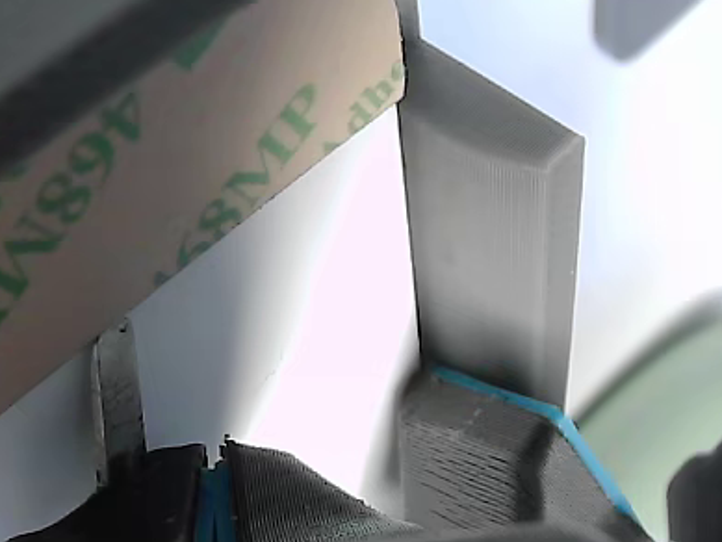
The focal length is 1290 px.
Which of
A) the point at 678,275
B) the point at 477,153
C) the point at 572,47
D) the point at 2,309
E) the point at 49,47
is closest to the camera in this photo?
the point at 49,47

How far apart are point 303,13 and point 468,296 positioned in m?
0.048

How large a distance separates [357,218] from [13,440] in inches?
1.65

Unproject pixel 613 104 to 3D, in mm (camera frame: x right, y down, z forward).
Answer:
(79, -51, 390)

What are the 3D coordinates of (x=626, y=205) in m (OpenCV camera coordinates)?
(0.093, -0.023, 0.442)

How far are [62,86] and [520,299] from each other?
77mm

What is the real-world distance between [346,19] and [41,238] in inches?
1.29

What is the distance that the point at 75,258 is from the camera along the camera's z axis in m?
0.100

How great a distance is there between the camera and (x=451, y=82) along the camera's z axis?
0.126 m

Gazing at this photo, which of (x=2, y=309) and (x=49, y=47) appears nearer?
(x=49, y=47)

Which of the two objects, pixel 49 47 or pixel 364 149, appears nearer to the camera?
pixel 49 47

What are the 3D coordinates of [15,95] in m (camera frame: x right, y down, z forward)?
(-0.019, -0.009, 0.067)

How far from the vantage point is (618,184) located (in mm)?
428

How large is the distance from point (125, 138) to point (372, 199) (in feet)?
0.124

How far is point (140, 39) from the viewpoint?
0.071 meters

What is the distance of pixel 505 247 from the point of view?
13.2cm

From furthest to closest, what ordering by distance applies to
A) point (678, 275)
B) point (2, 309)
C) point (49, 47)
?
1. point (678, 275)
2. point (2, 309)
3. point (49, 47)

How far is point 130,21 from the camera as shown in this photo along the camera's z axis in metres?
0.070

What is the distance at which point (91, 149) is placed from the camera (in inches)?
3.72

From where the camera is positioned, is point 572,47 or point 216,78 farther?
point 572,47

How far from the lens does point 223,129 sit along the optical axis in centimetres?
10.5

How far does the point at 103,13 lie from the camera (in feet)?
0.227
